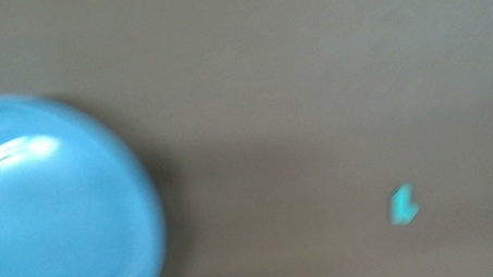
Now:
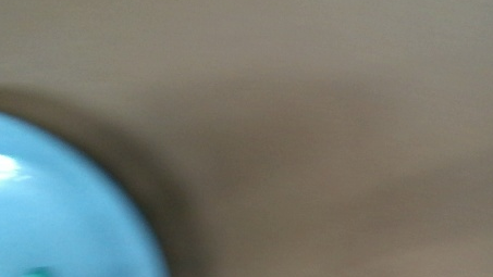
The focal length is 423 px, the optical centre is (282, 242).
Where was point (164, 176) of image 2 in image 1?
[168, 178]
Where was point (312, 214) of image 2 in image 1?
[264, 217]
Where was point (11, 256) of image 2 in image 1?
[42, 220]
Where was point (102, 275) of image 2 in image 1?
[109, 242]
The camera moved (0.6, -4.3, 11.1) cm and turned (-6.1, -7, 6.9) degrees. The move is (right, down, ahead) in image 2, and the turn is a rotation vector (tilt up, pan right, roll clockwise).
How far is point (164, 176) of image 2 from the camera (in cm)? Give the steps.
Same point in image 1: (168, 178)
Lens distortion: small
Without the rotation = (168, 178) rotated by (6.1, 7, -6.9) degrees = (211, 145)
Parallax in x = 211 − 164 = 47 px
Pixels from centre = 211 − 282 = -71 px
Depth = (focal length × move right − pixels from centre × move ahead) / parallax = (423 × 0.6 − (-71) × 11.1) / 47 = (253.8 − (-788.1)) / 47 = 1041.9 / 47 = 22.2 cm
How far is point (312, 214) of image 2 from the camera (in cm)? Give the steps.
Same point in image 1: (264, 217)
Lens distortion: small
Without the rotation = (264, 217) rotated by (6.1, 7, -6.9) degrees = (310, 171)
Parallax in y = 171 − 214 = -43 px
Pixels from centre = 171 − 242 = -71 px
Depth = (focal length × move down − pixels from centre × move ahead) / parallax = (423 × (-4.3) − (-71) × 11.1) / (-43) = (-1818.9 − (-788.1)) / (-43) = -1030.8 / (-43) = 24.0 cm
